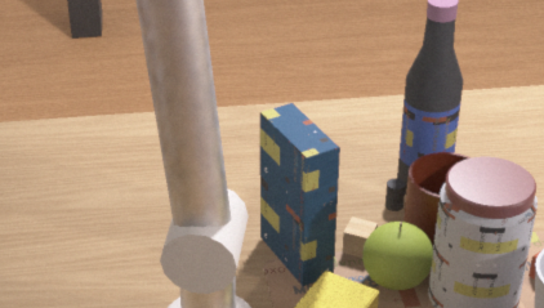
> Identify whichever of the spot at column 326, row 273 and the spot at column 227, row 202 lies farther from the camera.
The spot at column 326, row 273 is the farther one.
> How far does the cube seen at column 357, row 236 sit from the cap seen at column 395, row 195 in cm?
Around 9.2cm.
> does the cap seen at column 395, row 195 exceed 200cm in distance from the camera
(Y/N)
N
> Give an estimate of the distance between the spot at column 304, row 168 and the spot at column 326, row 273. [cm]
approx 12.2cm
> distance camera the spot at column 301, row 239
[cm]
It's roughly 109.7cm from the lens.
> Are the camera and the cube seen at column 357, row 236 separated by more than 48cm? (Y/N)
Y
